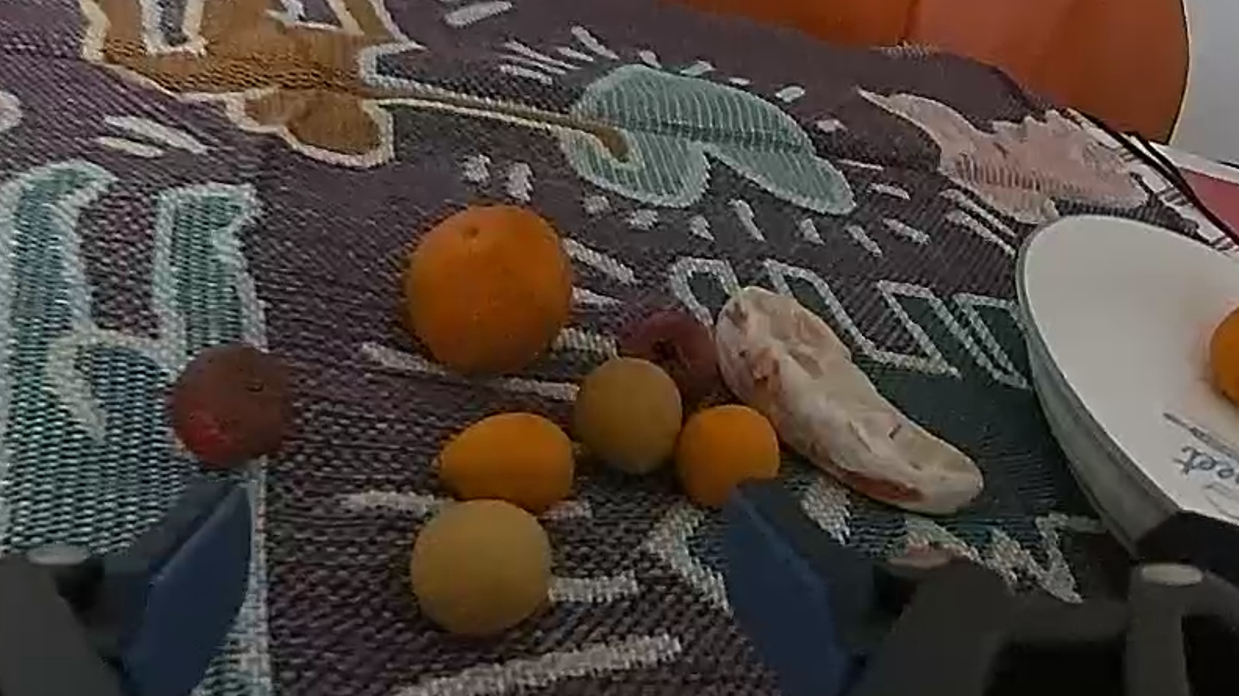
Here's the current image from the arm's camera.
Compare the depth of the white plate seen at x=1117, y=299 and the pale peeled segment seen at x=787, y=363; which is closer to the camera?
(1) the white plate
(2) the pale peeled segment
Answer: 2
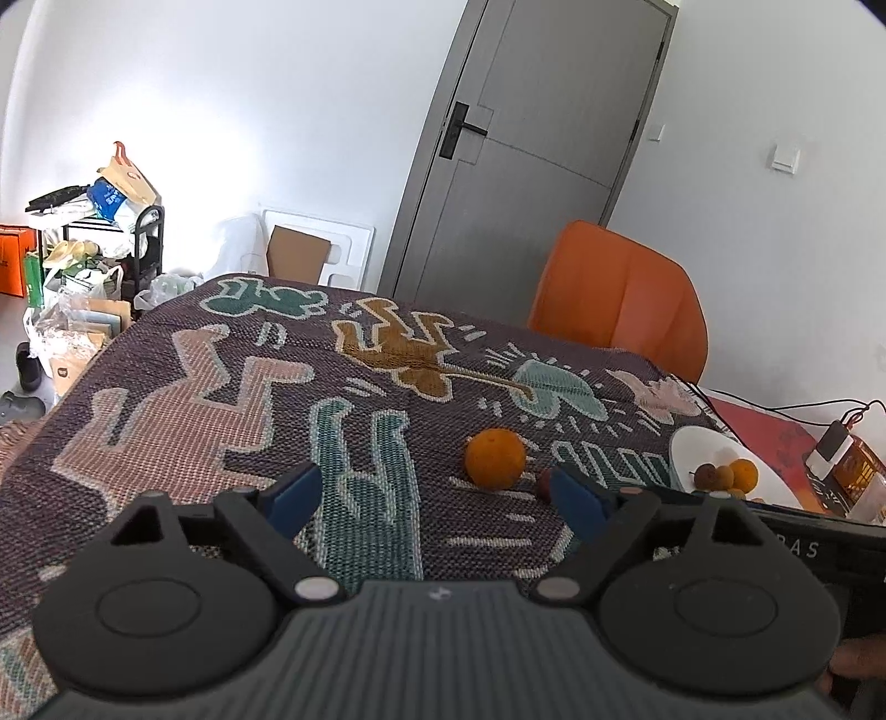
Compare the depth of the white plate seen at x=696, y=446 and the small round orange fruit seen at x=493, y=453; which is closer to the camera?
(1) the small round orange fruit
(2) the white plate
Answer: 1
